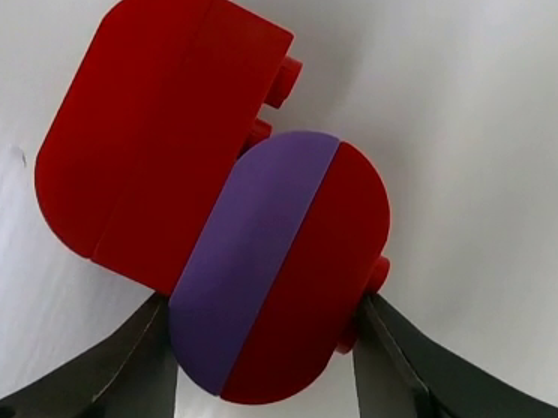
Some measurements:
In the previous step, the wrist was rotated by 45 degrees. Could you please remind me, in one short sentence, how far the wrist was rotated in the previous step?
The wrist was rotated by 45 degrees.
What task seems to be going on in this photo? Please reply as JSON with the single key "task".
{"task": "handling toy building bricks with a gripper"}
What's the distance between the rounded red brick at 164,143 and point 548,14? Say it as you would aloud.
Twelve centimetres
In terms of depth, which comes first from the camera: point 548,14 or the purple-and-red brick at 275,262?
The purple-and-red brick at 275,262
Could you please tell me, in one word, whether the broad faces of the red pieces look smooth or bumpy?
Smooth
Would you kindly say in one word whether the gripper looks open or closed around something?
Closed
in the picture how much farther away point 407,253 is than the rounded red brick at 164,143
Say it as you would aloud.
Five centimetres
